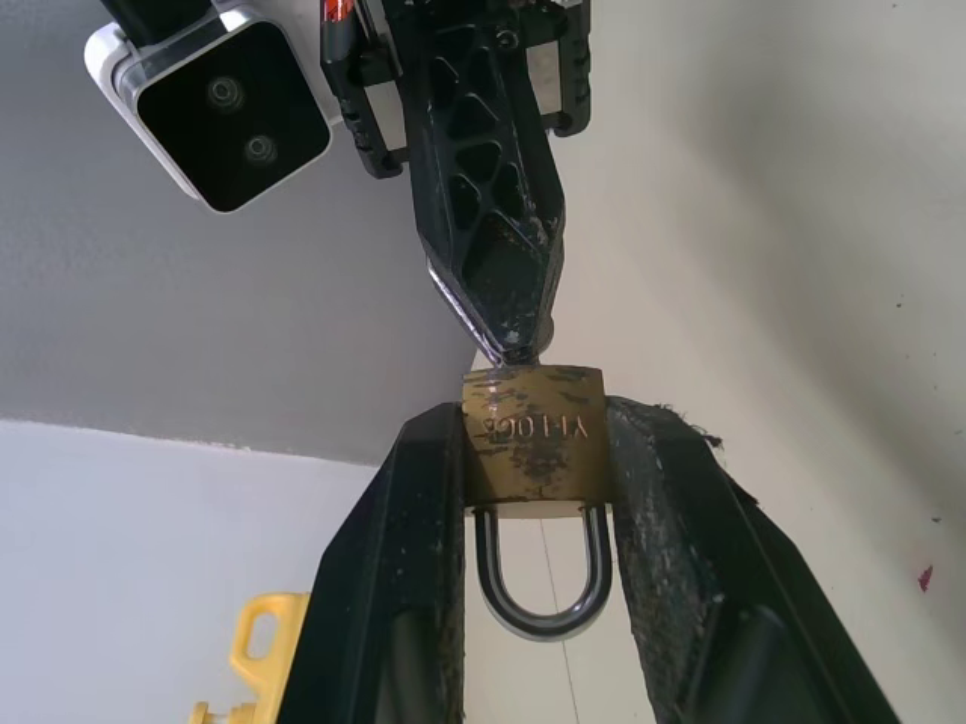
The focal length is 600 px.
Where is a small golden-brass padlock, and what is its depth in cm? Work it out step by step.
Pixel: (535, 421)
Edges: (471, 443), (607, 439)
Apparent span = sqrt((607 - 471)^2 + (443 - 439)^2) = 136 px
Physical span: about 2.2 cm
Depth = focal length * physical span / apparent span = 600 * 2.2 / 136 = 9.7 cm
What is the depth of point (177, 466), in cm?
85.2
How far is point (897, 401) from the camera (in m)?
0.158
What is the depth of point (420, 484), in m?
0.073
